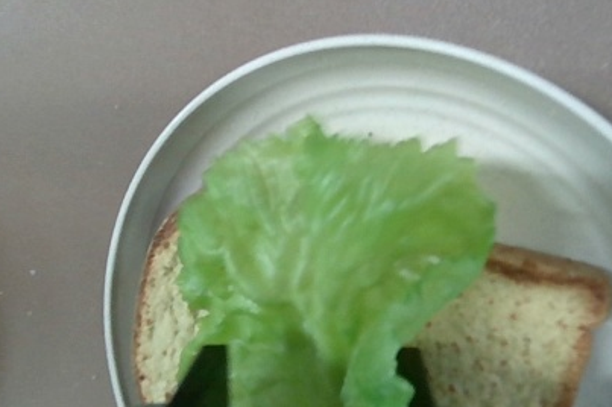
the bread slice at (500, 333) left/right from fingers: right: 51 mm
